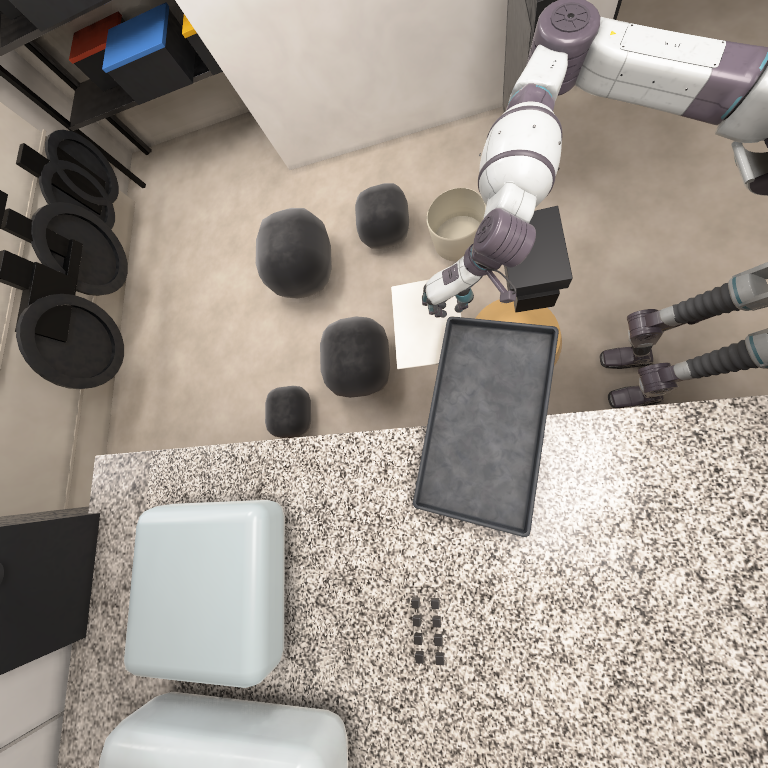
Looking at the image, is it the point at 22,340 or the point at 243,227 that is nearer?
the point at 22,340

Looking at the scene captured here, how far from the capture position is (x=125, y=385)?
8.504 feet

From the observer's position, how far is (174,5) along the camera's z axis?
2.174m

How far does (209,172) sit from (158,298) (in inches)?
42.91

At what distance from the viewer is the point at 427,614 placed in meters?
0.936

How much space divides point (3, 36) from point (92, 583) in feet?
9.810

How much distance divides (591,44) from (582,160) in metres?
1.649

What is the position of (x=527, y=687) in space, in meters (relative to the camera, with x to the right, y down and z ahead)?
(0.343, 0.725, 0.846)

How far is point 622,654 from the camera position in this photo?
811mm

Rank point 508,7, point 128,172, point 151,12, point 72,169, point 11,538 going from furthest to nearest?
point 128,172 > point 72,169 > point 151,12 > point 508,7 > point 11,538

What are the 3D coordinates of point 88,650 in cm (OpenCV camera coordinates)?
(-99.1, 89.4, 118.9)

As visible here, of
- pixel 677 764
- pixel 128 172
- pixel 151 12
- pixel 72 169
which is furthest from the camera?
pixel 128 172

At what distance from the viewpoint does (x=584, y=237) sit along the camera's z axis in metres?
1.919

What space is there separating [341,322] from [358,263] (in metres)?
0.590

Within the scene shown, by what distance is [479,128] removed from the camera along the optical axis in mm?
2234

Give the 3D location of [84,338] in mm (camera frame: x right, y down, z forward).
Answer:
(-1756, -267, 2077)

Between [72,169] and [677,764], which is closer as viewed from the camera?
[677,764]

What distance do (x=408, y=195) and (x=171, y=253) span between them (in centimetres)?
187.3

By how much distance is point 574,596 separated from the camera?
0.858 m

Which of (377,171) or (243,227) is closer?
(377,171)

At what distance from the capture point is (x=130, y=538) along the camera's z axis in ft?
4.052

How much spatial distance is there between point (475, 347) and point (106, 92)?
3.171 m

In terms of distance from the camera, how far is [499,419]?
0.973 m
